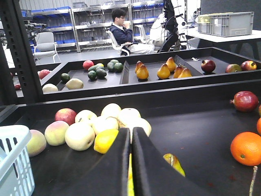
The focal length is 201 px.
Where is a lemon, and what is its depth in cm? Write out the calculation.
Position in the image: (105, 140)
Edge pixels: (97, 151), (110, 129)
Apparent span = sqrt((110 - 97)^2 + (151 - 129)^2) = 26 px
True span: about 7.1 cm
Distance from the camera = focal length * true span / apparent span = 201 * 7.1 / 26 = 54.9 cm
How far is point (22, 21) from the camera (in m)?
0.797
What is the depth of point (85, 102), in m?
0.816
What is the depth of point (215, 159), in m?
0.519
